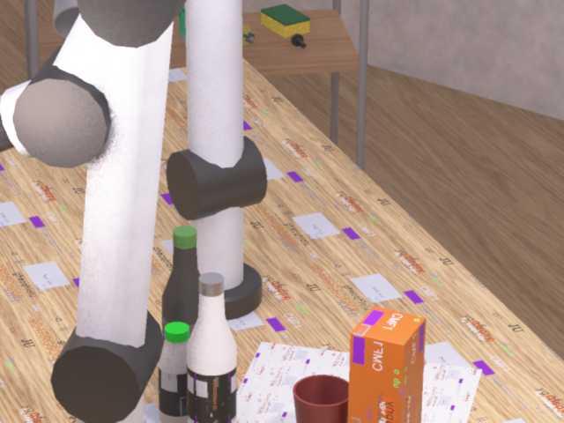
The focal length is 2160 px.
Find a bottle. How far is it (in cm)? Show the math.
Pixel: (174, 374)
Edges: (157, 372), (186, 372)
Span in the image = 186 - 157 = 29 px
Physical span ~ 3.6 cm
Distance from the camera = focal length * physical span / span in the image = 2160 * 3.6 / 29 = 268.1 cm
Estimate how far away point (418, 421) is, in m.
2.578
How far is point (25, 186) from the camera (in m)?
3.304
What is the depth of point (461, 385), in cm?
279.2
